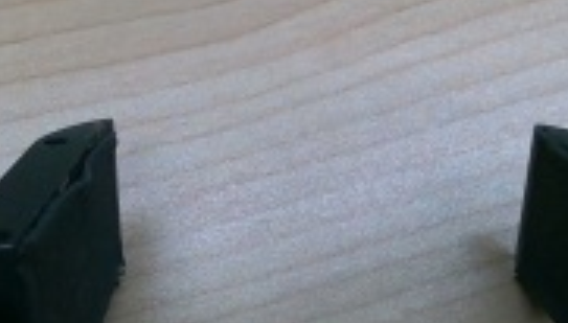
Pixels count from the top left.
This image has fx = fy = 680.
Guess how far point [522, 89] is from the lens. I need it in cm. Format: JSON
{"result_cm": 12.5}

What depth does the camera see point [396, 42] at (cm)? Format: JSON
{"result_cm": 12.8}

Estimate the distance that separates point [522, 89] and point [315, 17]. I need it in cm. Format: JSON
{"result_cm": 4.0}

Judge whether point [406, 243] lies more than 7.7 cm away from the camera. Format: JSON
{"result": true}

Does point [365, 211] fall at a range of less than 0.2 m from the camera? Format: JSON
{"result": true}

